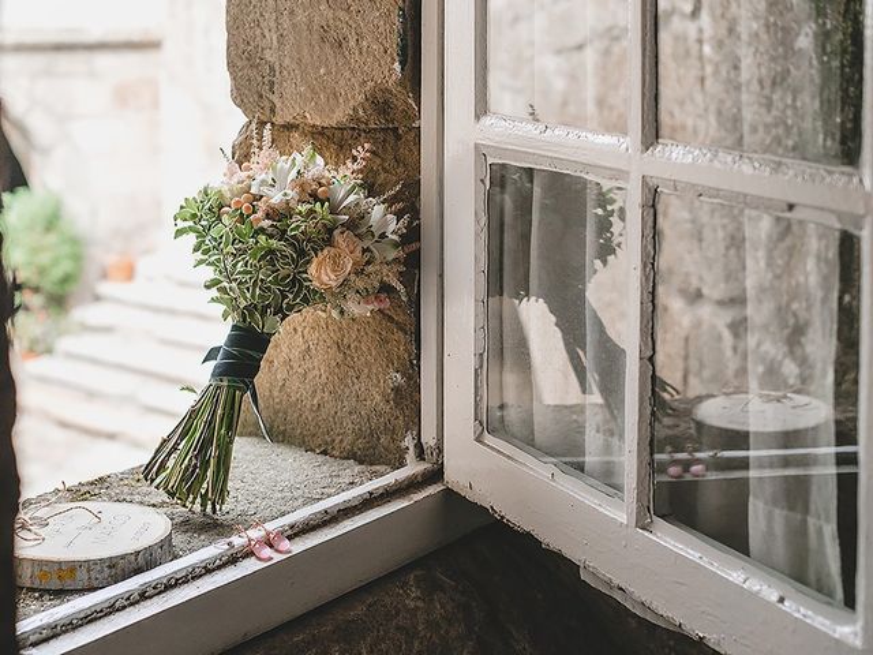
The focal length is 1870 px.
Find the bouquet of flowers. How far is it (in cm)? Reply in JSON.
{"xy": [272, 281], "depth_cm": 181.8}
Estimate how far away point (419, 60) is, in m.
1.90
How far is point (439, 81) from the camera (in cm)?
188.1
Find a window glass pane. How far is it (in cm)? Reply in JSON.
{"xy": [761, 386], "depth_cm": 152.8}
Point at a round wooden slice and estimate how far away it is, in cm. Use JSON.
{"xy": [92, 546], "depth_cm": 171.4}
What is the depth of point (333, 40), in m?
1.94
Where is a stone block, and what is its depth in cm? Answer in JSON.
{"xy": [343, 385], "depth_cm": 203.6}
